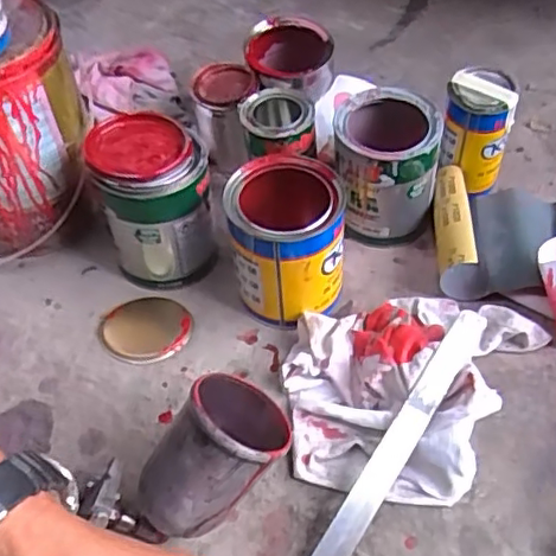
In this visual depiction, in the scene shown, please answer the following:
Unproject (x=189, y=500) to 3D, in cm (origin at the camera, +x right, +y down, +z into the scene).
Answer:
(-6.1, 15.5, 47.8)

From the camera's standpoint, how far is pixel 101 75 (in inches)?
31.74

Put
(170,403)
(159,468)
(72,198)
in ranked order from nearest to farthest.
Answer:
(159,468), (170,403), (72,198)

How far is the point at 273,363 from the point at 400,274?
166 millimetres

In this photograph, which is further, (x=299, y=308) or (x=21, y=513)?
(x=299, y=308)

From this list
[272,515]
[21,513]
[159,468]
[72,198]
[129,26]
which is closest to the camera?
[21,513]

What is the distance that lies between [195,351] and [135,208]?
0.460ft

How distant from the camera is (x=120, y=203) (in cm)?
60.7

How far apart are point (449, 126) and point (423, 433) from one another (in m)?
0.32

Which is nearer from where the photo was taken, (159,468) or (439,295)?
(159,468)

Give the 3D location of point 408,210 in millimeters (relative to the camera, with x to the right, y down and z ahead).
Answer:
(133, -68, 679)

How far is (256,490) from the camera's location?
1.803 ft

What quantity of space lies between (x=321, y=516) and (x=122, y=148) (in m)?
0.35

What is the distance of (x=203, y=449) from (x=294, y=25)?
1.644 feet

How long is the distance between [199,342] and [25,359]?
0.15 m

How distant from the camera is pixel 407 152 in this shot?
2.020 feet

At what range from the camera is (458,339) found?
54.2 cm

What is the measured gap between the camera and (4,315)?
66.3 centimetres

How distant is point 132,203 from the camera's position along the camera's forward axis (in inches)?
23.82

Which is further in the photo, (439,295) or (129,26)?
(129,26)

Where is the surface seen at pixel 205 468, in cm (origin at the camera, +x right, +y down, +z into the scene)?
(-4.8, 12.9, 46.4)

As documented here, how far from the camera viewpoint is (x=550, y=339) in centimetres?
61.8

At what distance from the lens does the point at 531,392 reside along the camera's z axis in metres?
0.59
